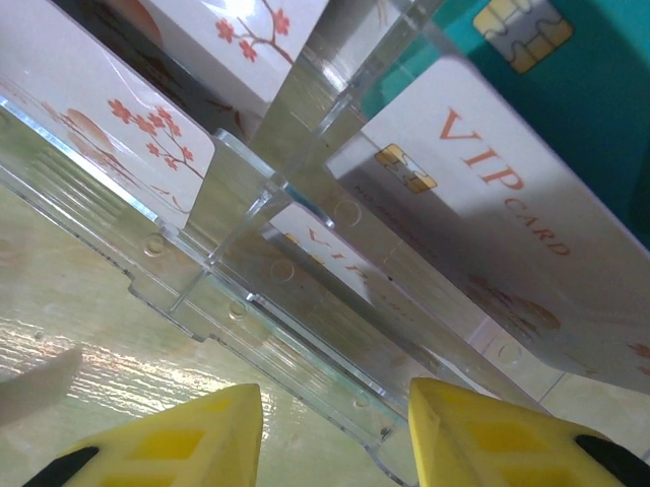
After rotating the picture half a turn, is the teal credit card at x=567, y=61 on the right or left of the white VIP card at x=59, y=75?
left
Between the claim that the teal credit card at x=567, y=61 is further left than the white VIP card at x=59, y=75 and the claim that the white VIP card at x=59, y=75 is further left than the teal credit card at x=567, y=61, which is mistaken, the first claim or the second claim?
the first claim
